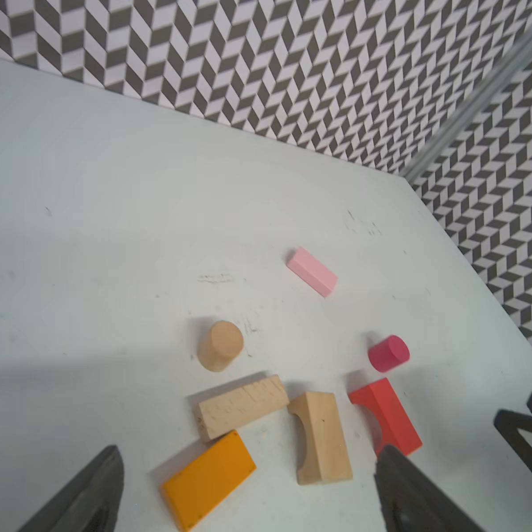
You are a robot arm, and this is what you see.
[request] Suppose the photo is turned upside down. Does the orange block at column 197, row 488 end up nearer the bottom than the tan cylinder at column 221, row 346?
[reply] no
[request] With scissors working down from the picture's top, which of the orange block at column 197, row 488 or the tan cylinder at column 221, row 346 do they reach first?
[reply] the tan cylinder
